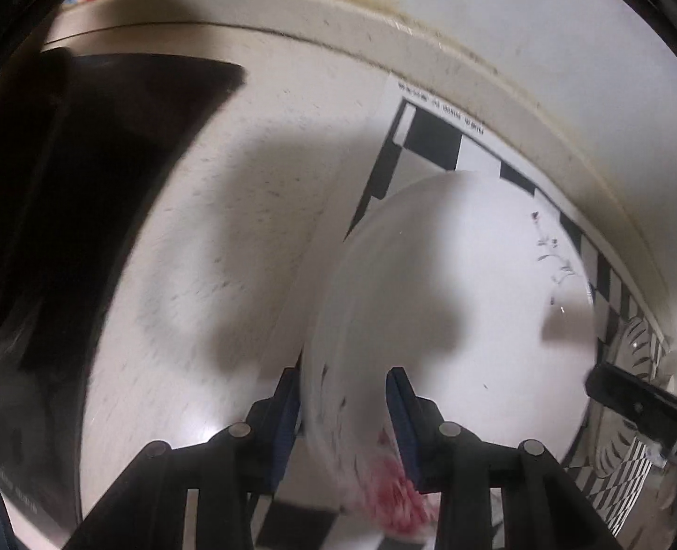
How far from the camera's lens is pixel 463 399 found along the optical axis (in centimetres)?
16.2

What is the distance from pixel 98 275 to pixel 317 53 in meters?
0.245

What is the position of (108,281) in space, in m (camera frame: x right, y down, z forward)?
(-0.143, 0.001, 0.137)

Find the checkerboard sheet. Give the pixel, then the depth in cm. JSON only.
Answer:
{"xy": [424, 127], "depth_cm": 20.6}

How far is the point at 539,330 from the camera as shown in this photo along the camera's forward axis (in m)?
0.171

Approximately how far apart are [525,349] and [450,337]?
0.066m

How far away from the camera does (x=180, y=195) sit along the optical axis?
0.516ft

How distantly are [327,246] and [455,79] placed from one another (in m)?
0.215

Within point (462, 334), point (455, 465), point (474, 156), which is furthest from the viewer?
point (474, 156)

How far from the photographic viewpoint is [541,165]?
0.790 ft

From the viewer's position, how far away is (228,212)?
0.534ft

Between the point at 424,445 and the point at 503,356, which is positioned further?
the point at 503,356

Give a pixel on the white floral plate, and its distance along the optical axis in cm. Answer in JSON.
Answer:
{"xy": [456, 310], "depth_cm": 17.4}

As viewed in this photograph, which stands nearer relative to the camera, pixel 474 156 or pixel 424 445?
pixel 424 445

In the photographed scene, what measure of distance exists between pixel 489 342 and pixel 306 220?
0.146 meters

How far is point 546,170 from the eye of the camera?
0.242 metres

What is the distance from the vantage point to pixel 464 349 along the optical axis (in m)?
0.173

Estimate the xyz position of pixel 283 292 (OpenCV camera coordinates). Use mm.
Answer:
(-32, 10, 163)

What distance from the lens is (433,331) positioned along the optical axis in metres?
0.169
